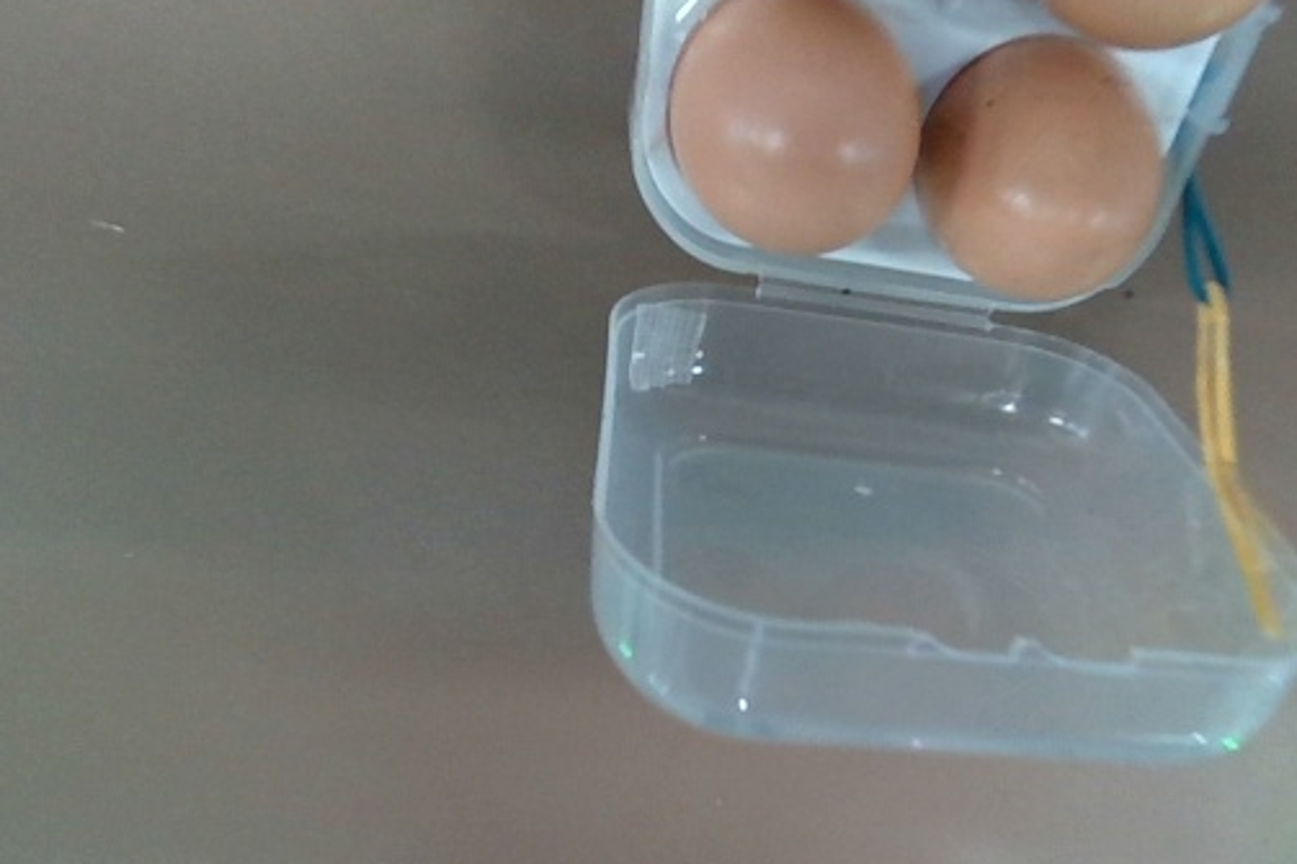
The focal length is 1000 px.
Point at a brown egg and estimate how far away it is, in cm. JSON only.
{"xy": [1040, 163], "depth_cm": 16.6}
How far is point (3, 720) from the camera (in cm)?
30.4
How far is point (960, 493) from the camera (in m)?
0.192
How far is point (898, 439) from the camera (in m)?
0.201
